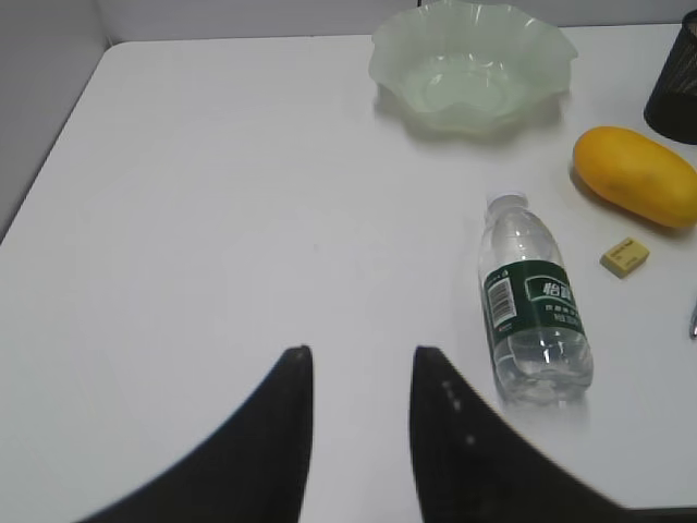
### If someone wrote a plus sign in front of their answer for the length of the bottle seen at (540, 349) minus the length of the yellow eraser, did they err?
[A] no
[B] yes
A

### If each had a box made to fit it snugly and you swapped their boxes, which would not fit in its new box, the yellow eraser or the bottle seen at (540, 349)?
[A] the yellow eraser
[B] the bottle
B

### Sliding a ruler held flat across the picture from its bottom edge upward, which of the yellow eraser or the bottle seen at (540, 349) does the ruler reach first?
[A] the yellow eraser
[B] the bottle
B

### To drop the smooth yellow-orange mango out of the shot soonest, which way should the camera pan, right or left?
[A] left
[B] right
A

